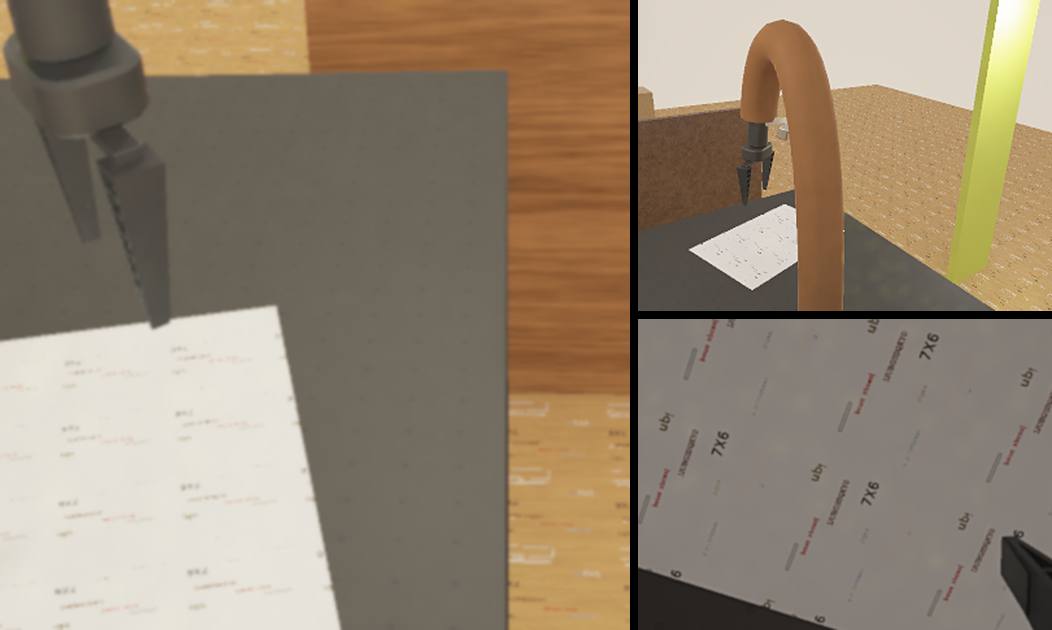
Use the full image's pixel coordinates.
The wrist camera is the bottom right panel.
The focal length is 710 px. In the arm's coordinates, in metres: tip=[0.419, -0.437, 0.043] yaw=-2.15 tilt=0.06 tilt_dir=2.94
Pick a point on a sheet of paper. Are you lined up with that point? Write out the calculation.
Sheet of paper: at (790, 346)
Going straight down, the gripper lands at: (808, 427)
Gap right in the picture: about -0.007 m
Gap up in the picture: about 0.033 m
Picture right, in the arm's axes = (cos(yaw), sin(yaw)) = (cos(-2.15), sin(-2.15)) = (-0.547, -0.837)
Picture up, in the arm's axes = (-sin(yaw), cos(yaw)) = (0.837, -0.547)
Move = gap right * picture right + gap up * picture up = -0.007 * (-0.547, -0.837) + 0.033 * (0.837, -0.547) = (0.031, -0.012) m
Target = tip + move = (0.419, -0.437) + (0.031, -0.012) = (0.450, -0.449) m
Distance to move = sqrt(0.031^2 + (-0.012)^2) = 0.033 m
Lined up (within 0.02 m)? 0.033 >= 0.02, so no
